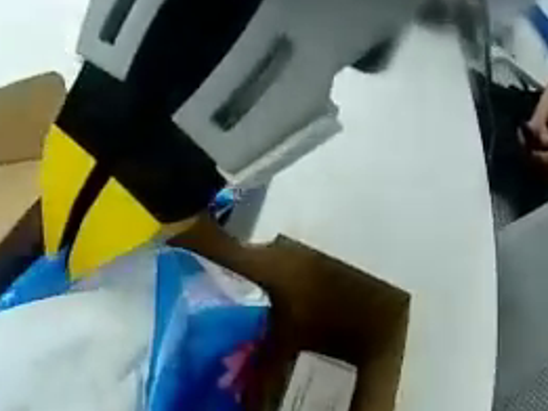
Pixel <171, 388> sits 118 mm from the camera.
In camera coordinates, pixel <38, 359> has a depth of 104 mm.
In this photo, of pixel <127, 374> and pixel <38, 15>, the one closer to the camera is pixel <127, 374>.
Between pixel <143, 45> and pixel <32, 5>, the one more in the foreground is pixel <143, 45>.
Pixel <364, 158> is at a depth of 367 mm.
From pixel <32, 5> to pixel <364, 158> it is 402 mm.
